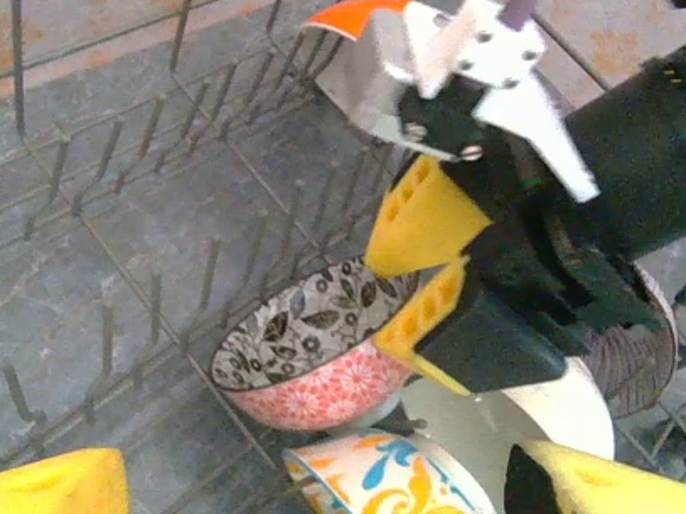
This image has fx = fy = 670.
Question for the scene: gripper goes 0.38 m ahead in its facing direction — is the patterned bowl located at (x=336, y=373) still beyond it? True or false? False
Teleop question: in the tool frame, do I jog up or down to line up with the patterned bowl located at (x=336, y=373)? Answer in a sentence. In the gripper's own frame, the vertical direction toward the patterned bowl located at (x=336, y=373) is down.
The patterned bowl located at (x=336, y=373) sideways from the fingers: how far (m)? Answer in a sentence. Taken left-right from the claw, the patterned bowl located at (x=336, y=373) is located 0.009 m right.
